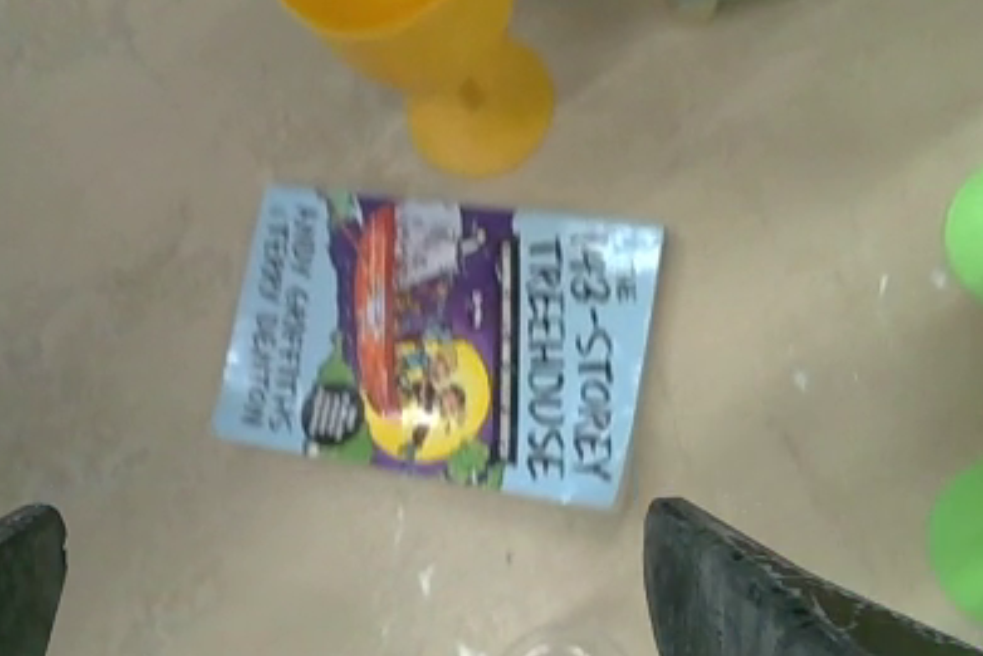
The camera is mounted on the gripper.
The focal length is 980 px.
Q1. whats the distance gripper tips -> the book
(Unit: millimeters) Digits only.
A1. 310

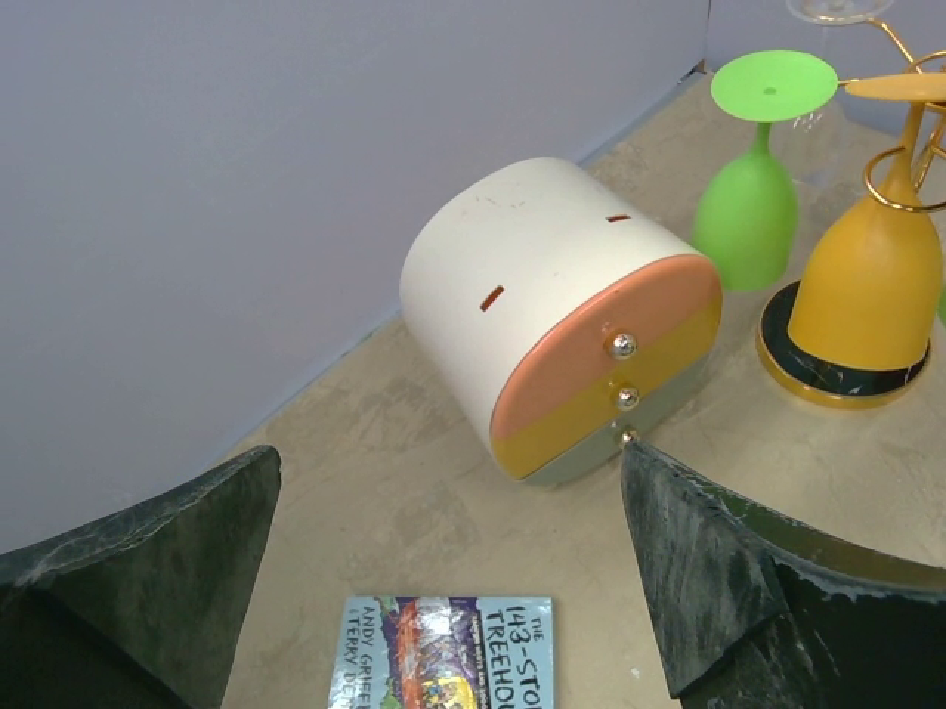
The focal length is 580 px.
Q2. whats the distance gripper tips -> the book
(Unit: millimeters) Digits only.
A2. 433

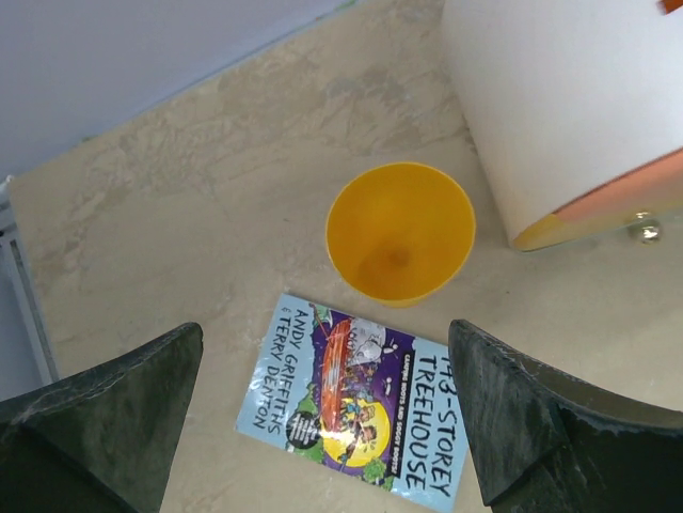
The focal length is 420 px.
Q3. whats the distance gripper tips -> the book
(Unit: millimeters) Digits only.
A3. 238

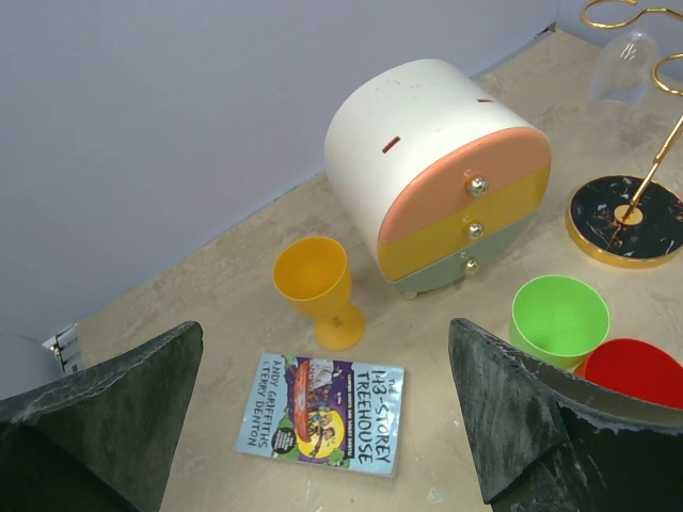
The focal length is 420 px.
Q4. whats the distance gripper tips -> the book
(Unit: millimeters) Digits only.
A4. 409

